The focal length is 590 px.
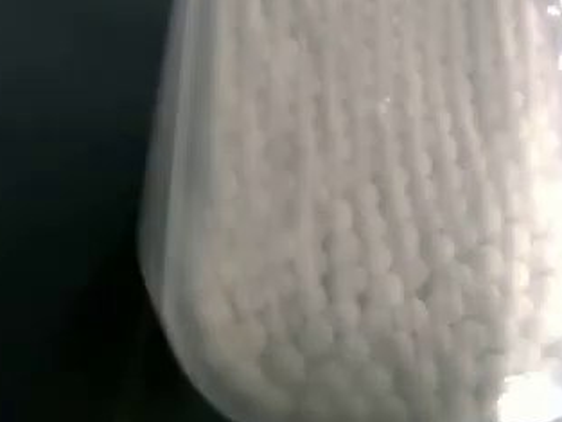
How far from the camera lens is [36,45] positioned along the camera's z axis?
0.565ft

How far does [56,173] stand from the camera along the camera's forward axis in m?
0.159

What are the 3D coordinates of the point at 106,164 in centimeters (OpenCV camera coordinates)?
(-4.7, -1.3, 16.1)

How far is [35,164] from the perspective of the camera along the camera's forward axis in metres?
0.160

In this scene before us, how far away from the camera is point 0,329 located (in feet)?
0.484

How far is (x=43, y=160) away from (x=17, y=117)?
0.052 ft

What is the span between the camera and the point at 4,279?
151mm

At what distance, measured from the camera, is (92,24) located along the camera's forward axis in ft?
0.573

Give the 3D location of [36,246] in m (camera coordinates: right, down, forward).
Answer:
(-0.062, 0.009, 0.154)

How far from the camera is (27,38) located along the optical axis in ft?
0.568

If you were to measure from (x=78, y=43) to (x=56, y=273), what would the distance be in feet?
0.221

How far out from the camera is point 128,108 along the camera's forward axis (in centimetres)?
16.6

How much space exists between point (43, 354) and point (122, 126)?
62 mm
